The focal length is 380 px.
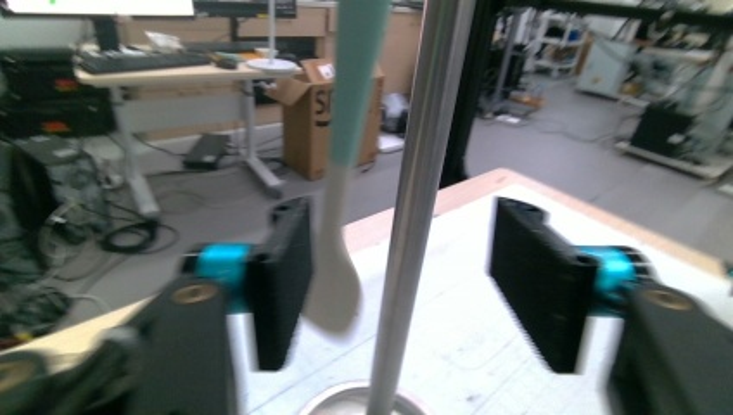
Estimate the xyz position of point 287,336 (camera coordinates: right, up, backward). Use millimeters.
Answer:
(-17, -28, -82)

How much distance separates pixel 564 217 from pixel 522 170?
199.1cm

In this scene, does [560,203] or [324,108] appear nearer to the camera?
[560,203]

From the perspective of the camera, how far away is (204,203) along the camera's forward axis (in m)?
1.825

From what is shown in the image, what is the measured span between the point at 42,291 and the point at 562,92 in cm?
556.2

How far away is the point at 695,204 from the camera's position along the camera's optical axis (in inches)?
93.21

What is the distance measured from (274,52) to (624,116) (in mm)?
3992

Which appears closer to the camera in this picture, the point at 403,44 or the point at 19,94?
the point at 19,94

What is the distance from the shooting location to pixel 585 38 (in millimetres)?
5311

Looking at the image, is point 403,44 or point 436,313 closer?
point 436,313

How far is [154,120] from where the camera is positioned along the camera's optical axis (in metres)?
1.784

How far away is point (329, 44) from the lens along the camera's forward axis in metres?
2.854

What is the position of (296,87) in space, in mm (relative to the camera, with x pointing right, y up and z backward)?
(-352, 602, -1876)

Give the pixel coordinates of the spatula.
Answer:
(344, 173)

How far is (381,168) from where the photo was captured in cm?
234.6

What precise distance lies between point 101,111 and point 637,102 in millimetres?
5358

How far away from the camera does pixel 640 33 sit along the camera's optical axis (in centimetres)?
463.3

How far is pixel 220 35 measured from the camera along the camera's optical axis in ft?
6.732
